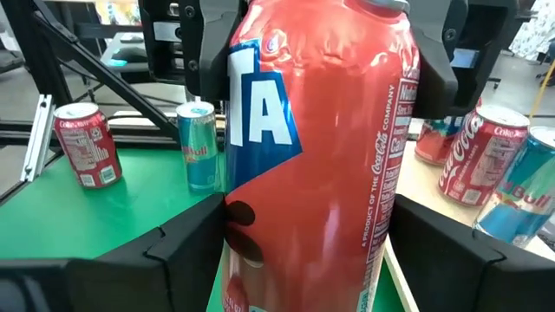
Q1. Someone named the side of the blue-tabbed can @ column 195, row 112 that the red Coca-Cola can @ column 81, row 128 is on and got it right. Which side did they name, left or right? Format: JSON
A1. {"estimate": "left"}

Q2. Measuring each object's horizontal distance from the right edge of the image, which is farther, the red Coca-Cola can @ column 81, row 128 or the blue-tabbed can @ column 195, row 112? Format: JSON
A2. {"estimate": "the red Coca-Cola can"}

